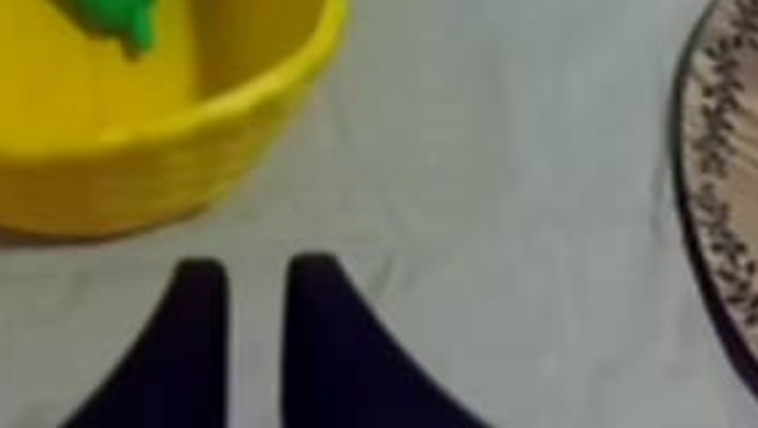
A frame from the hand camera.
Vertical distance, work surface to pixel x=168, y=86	0.000 meters.
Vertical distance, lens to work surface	0.412 meters.
